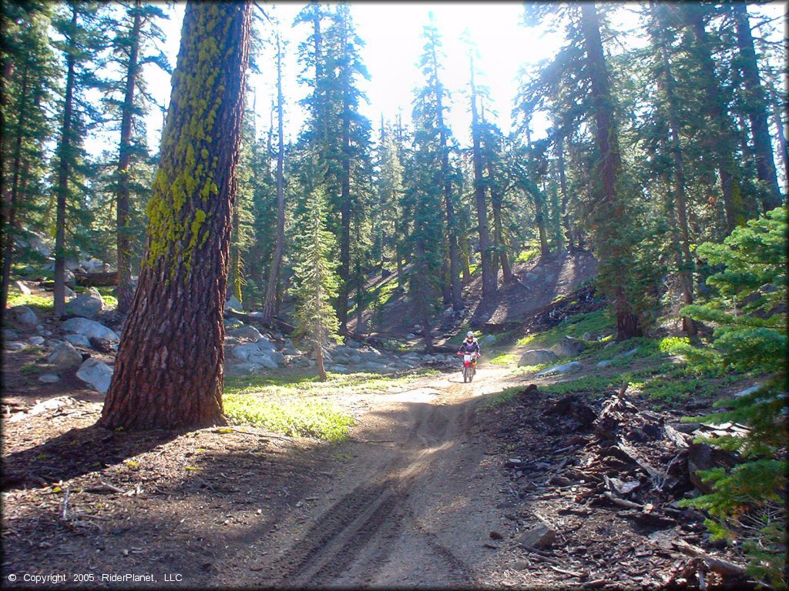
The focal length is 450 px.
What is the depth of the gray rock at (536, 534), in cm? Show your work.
Edge pixels: (522, 546), (555, 529)
True size ≈ 35.7 cm
Apparent size = √((555 - 522)² + (546 - 529)²) = 37 px
Depth = focal length · true size / apparent size = 450 · 35.7 / 37 = 434.2 cm
